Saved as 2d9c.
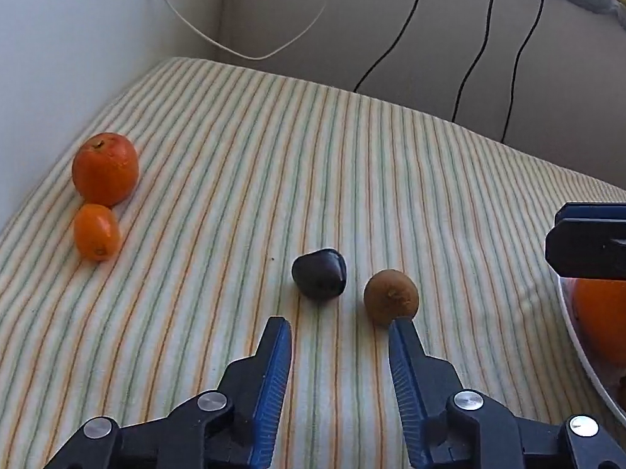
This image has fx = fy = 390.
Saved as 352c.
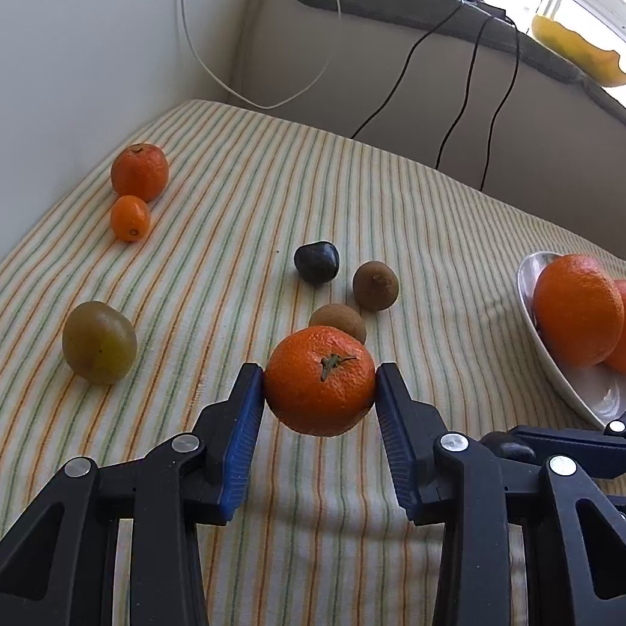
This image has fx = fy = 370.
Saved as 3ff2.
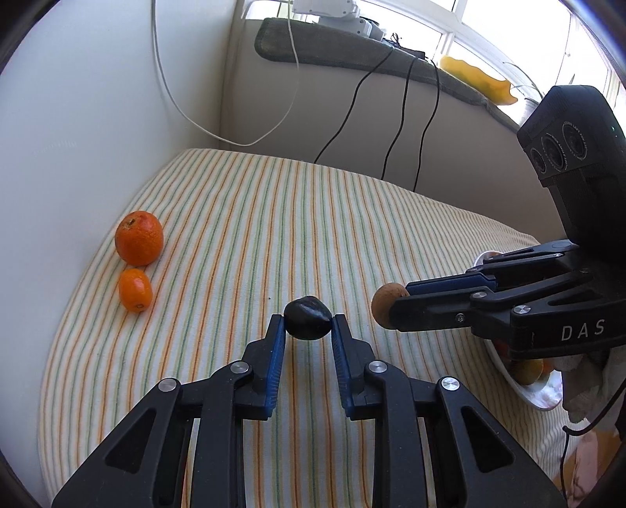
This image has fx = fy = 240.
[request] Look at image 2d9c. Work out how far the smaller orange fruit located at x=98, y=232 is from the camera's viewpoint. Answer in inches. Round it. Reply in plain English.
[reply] Around 6 inches.
